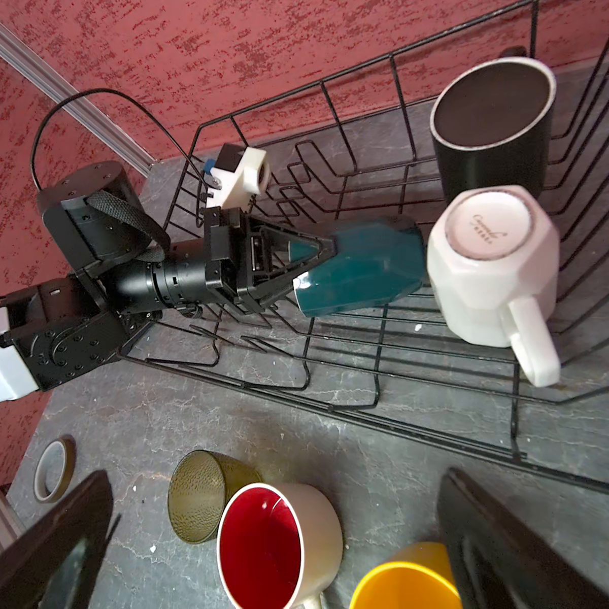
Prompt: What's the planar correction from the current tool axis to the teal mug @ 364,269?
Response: right by 8.2 centimeters and down by 2.4 centimeters

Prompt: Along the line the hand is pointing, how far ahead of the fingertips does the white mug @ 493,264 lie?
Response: 12.3 centimeters

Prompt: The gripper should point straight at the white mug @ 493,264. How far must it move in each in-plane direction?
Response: right by 13.3 centimeters and up by 1.3 centimeters

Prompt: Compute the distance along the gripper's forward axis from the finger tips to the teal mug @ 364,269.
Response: 20.5 centimeters

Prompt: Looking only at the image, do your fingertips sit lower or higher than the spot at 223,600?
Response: higher

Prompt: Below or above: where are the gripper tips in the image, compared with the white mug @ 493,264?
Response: below

